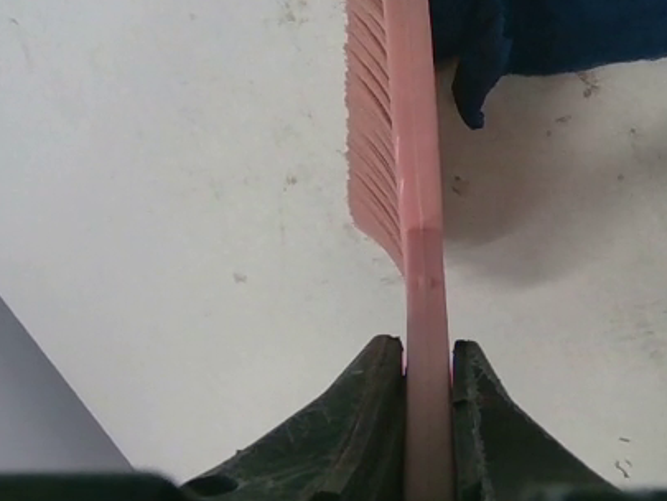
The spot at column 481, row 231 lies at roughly 25.3 cm from the camera.
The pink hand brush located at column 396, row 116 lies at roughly 14.6 cm from the camera.
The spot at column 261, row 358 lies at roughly 37.2 cm from the camera.
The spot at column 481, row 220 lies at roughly 25.0 cm from the camera.
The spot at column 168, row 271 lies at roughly 38.2 cm from the camera.
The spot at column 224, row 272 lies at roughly 35.5 cm from the camera.
